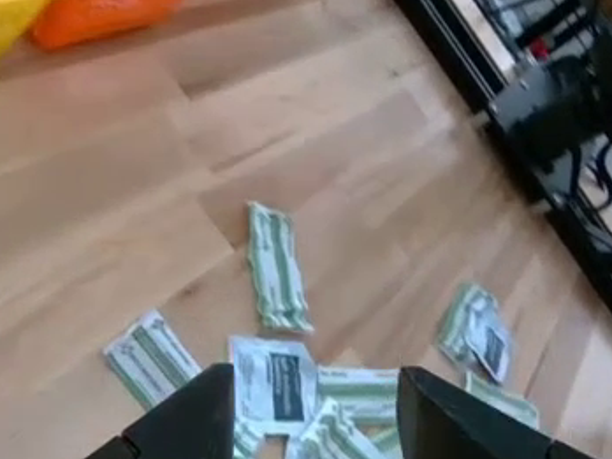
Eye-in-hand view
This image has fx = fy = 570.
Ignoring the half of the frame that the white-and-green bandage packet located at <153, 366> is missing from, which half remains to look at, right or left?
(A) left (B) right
A
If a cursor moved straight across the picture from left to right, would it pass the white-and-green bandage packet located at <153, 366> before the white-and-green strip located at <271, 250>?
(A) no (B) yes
B
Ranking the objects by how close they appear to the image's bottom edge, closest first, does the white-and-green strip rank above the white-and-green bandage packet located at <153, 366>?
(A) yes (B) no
B
